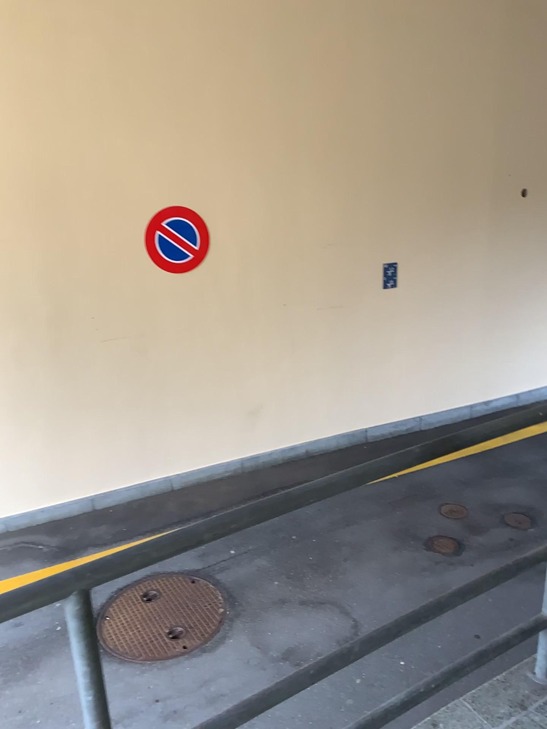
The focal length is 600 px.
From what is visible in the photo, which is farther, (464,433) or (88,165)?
(88,165)

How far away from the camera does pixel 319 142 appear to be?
483 cm

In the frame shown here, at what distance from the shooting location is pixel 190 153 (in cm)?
444

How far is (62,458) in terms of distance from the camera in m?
4.62

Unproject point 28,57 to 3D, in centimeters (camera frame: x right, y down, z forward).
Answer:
(-156, -192, 388)

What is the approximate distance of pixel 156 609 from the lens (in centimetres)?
364

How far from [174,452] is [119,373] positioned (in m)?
0.83

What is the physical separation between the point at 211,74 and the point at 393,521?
348 centimetres

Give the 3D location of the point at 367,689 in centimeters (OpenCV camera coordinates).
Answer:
(47, 165, 299)

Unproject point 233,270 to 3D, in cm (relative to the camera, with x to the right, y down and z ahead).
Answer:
(-31, -68, 482)

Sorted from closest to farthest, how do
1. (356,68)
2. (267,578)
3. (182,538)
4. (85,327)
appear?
1. (182,538)
2. (267,578)
3. (85,327)
4. (356,68)

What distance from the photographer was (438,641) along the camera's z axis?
3248 mm

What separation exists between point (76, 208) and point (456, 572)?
137 inches

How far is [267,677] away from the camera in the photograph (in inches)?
121

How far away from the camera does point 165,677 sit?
3096mm

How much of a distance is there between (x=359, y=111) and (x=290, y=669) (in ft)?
13.4

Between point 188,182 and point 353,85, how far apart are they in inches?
62.3

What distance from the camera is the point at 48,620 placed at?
3.57 m

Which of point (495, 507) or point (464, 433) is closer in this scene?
point (464, 433)

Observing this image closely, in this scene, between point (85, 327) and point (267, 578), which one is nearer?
point (267, 578)

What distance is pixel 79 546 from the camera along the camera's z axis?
4355mm

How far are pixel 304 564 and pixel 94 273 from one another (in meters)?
2.51

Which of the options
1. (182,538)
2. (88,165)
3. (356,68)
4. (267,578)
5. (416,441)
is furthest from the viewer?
(356,68)
